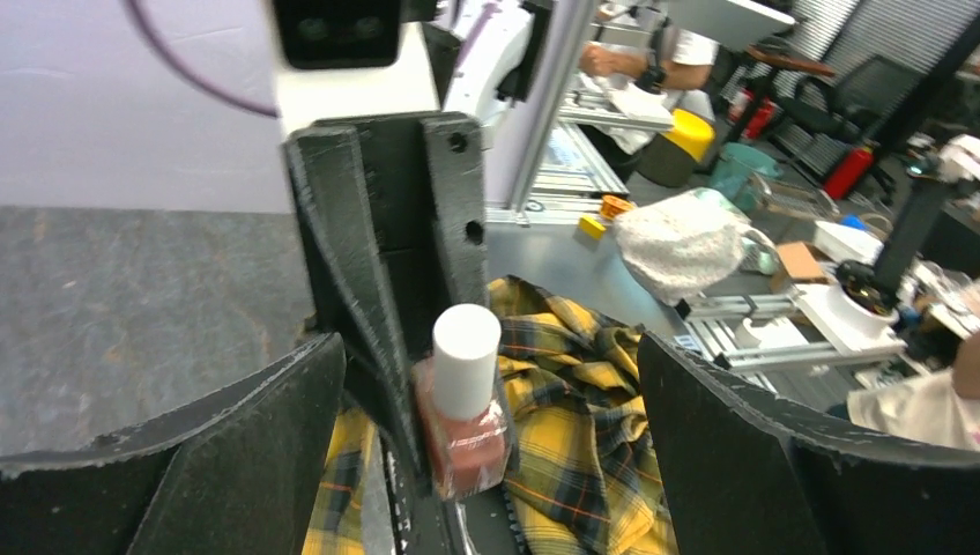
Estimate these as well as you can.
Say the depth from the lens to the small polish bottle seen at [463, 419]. 13.3 centimetres, roughly.
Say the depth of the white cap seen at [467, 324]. 11.7 centimetres, roughly.
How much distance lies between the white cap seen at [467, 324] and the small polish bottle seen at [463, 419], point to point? Around 3.1 centimetres.
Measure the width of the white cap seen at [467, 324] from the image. Around 1.5 centimetres, I'd say.
